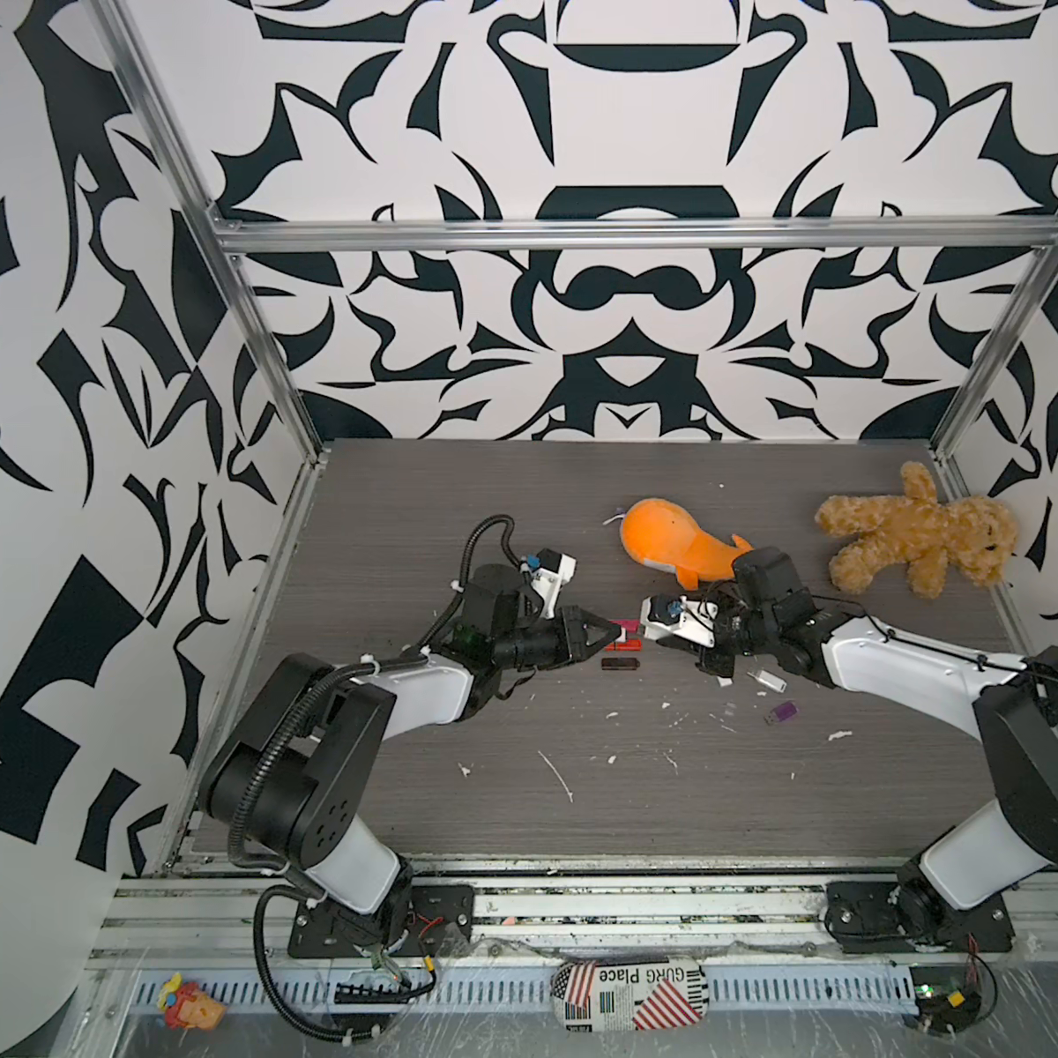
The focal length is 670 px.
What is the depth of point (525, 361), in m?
1.130
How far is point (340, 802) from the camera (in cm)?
46.5
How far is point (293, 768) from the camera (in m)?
0.473
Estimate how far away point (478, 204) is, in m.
0.923
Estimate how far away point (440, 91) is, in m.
0.814
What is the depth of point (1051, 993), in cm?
71.3
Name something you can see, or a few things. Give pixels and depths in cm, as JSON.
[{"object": "white usb drive long", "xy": [766, 679], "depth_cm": 93.4}, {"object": "brown teddy bear", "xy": [972, 538], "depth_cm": 100.0}, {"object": "red yellow toy figure", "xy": [183, 1003], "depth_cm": 67.8}, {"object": "small electronics board", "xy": [942, 992], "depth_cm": 72.5}]
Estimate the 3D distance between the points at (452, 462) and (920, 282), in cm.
82.4
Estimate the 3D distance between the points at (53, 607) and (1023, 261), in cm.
131.7
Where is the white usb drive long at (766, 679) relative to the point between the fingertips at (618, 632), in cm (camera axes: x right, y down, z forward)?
20.9, 7.6, 6.1
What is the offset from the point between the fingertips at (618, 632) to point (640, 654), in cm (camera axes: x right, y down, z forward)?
3.5, 4.8, 9.2
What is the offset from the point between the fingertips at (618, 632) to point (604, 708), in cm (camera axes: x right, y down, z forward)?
-1.8, 11.2, 4.7
